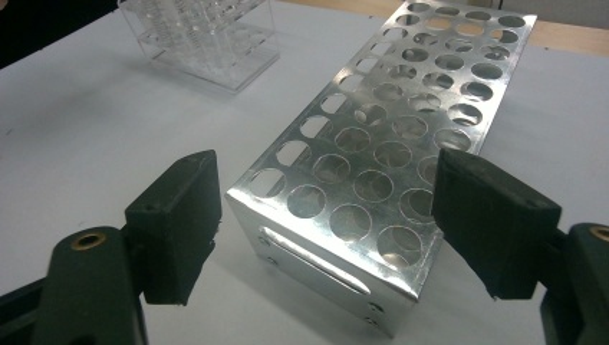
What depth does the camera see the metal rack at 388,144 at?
16.9 cm.

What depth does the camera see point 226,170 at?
26.9 cm.

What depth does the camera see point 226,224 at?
23.4 cm.

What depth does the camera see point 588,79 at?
29.3 cm.

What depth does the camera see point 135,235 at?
6.9 cm.

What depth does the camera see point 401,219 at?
14.1 cm.

